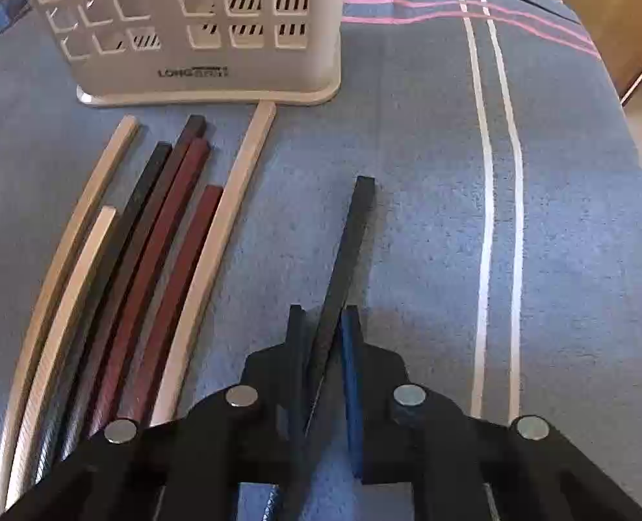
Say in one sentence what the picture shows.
A black gripper is positioned around a dark stick on a blue-grey cloth, near a row of differently coloured sticks and a cream-white plastic basket.

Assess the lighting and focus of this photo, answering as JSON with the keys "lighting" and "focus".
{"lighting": "soft and fairly even, with faint shadows", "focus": "mostly clear, with slight softness in fine detail"}

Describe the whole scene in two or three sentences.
A black two-fingered gripper reaches in from the bottom of the view, with a dark stick between its fingers, over a blue-grey cloth-covered surface. To the left lies a row of sticks in light tan, black, dark brown and reddish brown, and a cream-white plastic basket stands behind them. White and pink stripes run across the cloth.

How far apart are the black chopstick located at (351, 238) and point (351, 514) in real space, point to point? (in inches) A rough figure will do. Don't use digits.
four inches

